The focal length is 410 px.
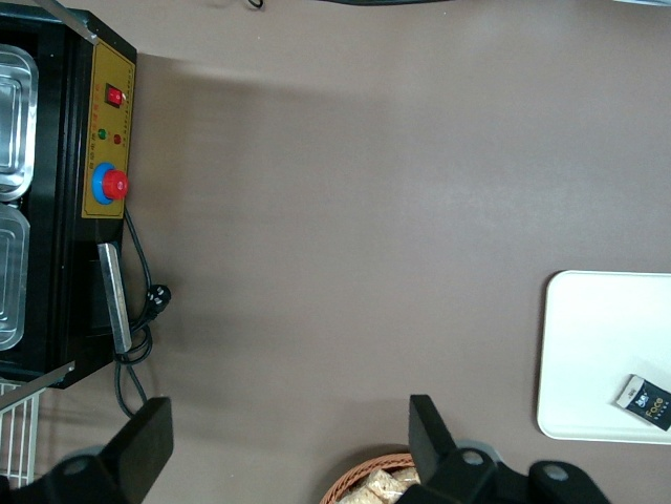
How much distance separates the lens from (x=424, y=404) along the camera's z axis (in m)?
0.126

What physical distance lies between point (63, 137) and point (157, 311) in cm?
25.3

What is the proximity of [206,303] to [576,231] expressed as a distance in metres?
0.555

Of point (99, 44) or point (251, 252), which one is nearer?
point (99, 44)

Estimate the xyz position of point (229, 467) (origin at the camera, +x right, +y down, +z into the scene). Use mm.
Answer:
(-169, 324, 623)

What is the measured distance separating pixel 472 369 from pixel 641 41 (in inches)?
20.75

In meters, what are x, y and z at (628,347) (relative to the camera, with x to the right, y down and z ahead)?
(0.431, 0.133, 0.601)

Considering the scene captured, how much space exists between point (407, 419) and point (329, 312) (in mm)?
202

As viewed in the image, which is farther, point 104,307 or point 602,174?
point 602,174

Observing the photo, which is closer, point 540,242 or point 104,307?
point 104,307

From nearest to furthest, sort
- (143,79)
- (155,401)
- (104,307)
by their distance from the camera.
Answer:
(155,401) < (104,307) < (143,79)

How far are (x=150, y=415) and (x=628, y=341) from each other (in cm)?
68.8

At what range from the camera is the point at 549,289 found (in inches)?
23.30

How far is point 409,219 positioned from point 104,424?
563 mm

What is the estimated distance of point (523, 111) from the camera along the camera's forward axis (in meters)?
0.580

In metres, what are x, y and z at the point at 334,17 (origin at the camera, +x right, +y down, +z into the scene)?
(-0.005, -0.342, 0.576)

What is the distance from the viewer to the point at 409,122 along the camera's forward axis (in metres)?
0.581

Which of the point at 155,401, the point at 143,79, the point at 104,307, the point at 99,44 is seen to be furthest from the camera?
the point at 143,79

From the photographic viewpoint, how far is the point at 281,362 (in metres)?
0.611

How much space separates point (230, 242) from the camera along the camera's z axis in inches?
23.50

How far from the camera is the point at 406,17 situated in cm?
57.4

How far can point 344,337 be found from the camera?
60.6cm

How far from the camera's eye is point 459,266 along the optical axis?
1.954 ft
